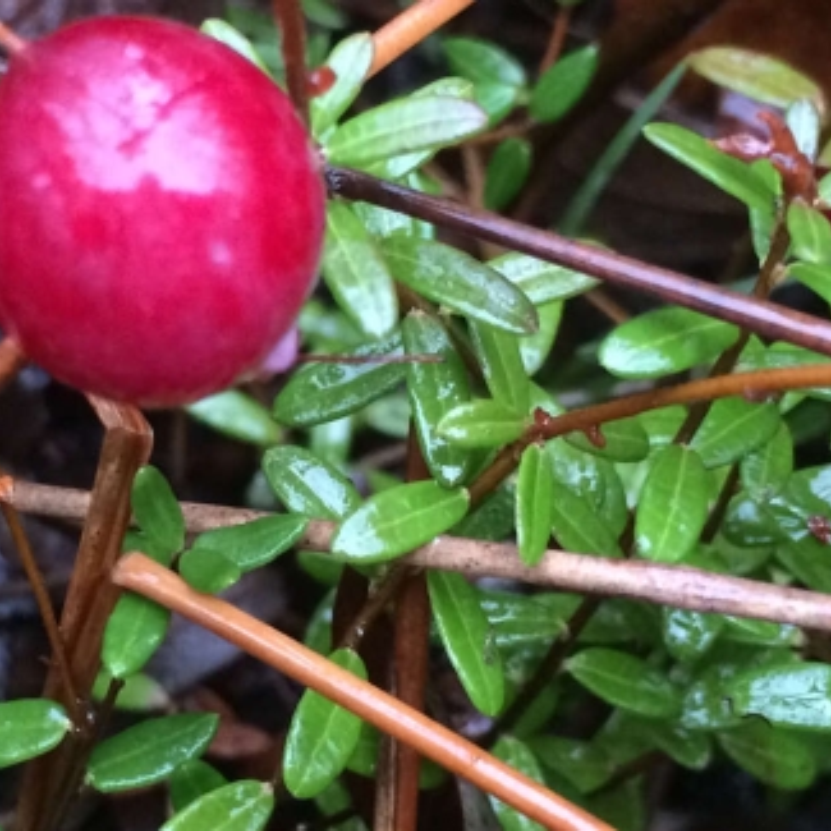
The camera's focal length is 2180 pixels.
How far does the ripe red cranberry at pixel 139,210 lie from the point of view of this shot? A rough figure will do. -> 3 in
